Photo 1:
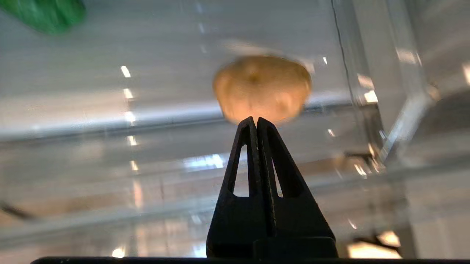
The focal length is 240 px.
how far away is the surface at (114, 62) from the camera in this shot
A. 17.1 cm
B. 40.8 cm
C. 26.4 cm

C

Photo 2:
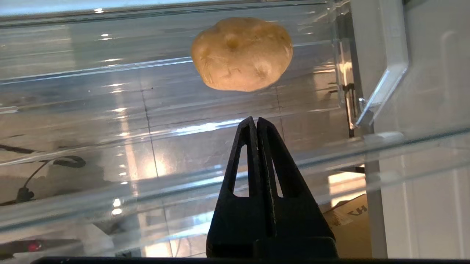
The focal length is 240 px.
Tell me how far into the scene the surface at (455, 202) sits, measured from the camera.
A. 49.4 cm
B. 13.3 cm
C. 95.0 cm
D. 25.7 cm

D

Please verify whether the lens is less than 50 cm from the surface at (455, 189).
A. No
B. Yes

B

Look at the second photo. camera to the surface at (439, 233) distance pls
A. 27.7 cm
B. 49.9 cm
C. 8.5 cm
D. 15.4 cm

A

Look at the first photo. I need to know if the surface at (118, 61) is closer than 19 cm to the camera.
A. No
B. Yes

A

